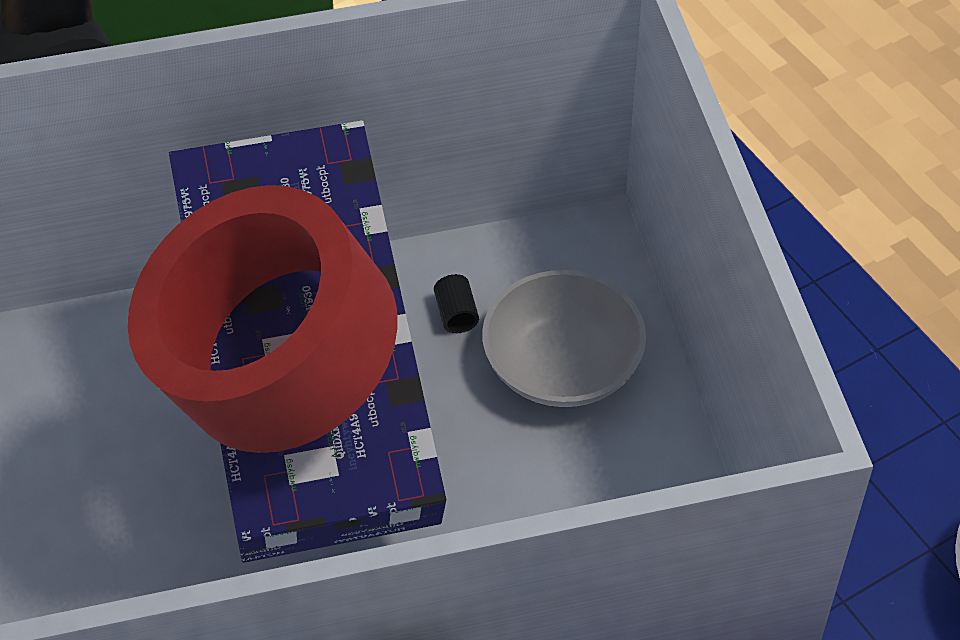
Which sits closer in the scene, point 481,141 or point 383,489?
point 383,489

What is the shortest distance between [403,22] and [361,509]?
0.236 m

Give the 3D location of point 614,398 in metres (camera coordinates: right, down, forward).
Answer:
(0.069, 0.040, 0.933)

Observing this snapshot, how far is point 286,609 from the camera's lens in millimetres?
695

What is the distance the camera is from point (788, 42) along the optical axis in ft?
7.029

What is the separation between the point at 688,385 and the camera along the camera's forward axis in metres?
0.938

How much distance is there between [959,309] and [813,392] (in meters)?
1.222

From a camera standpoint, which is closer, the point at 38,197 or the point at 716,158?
the point at 716,158

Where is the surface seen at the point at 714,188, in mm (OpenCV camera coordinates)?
(106, -59, 829)

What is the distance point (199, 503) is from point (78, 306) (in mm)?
144

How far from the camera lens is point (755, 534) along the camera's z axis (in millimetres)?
733

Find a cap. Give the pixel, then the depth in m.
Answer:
(456, 303), 0.947 m

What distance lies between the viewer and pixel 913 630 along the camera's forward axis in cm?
85.6

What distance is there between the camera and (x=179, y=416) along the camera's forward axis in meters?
0.930

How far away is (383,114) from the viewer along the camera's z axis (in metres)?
0.918

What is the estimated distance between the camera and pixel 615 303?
3.108ft

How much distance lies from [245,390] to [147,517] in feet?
0.613

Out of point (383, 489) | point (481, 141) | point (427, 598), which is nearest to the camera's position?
point (427, 598)
